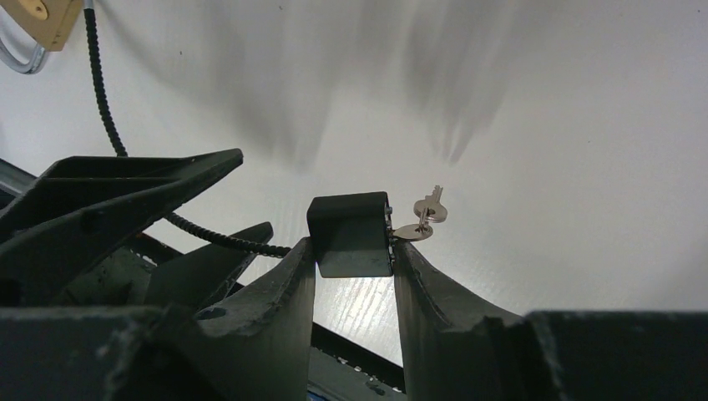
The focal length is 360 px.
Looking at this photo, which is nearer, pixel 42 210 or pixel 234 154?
pixel 42 210

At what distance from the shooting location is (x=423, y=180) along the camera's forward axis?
0.194 meters

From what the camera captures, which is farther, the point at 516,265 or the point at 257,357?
the point at 516,265

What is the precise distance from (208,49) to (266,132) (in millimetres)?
57

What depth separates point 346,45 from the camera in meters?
0.178

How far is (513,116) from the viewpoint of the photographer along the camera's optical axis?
165 mm

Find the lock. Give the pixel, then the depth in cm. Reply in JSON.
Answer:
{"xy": [349, 225], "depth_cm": 14.1}

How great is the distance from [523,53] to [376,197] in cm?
8.9

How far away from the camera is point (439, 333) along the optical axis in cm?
6.2

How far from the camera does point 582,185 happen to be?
16.6 centimetres

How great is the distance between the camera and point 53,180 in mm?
143

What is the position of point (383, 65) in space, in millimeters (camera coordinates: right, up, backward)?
(13, 66, -175)

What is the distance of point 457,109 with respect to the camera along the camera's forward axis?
0.172 meters

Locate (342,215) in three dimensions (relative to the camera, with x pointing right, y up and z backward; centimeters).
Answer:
(-0.6, -0.6, -14.0)

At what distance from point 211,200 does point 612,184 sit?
9.54 inches

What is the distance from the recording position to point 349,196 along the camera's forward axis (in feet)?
0.485

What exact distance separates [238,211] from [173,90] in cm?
8.9

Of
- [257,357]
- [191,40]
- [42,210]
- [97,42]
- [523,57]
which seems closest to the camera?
[257,357]
